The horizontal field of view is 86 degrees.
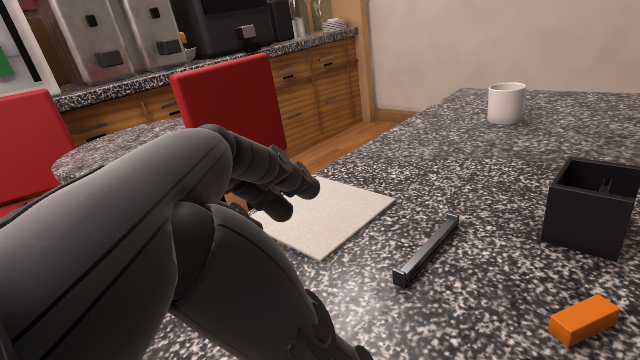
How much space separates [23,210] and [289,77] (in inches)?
109.70

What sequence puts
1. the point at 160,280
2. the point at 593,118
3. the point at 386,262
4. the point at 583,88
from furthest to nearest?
the point at 583,88
the point at 593,118
the point at 386,262
the point at 160,280

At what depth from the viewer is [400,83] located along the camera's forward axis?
129.61 inches

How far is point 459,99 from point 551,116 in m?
0.326

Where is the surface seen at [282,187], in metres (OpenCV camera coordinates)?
(-0.020, 0.004, 0.186)

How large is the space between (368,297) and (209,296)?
0.422 meters

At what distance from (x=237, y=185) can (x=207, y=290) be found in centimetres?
11.5

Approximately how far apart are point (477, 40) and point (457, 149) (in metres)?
2.254

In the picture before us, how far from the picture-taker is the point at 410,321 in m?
0.427

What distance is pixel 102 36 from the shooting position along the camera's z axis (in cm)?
187.4

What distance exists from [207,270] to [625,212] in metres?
0.535

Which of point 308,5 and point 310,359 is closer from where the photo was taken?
point 310,359

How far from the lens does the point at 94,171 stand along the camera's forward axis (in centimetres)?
9.3

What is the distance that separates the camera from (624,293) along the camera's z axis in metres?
0.417

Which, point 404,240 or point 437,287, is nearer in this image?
point 437,287

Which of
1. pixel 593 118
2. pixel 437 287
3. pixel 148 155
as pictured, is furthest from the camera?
pixel 593 118

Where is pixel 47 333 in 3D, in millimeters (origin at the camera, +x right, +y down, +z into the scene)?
(-40, 22, 50)

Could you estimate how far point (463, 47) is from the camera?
2764 mm

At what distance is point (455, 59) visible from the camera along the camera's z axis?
2846 millimetres

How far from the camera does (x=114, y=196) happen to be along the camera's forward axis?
72mm

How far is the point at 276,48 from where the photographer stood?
258.9 centimetres

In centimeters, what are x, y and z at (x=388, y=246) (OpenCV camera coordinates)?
(11.1, 10.8, 56.2)
